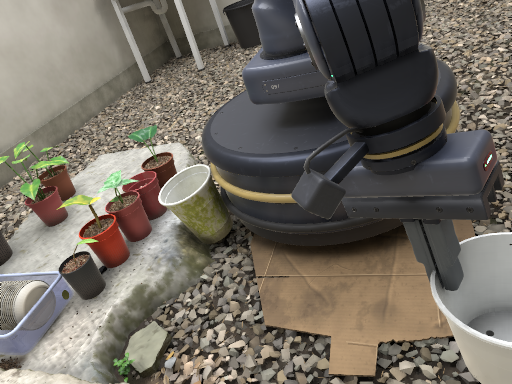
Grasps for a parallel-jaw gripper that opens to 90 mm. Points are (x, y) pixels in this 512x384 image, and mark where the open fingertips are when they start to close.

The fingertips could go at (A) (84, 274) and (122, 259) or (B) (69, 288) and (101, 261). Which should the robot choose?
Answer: B

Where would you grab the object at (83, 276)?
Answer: [[62, 285], [100, 260]]

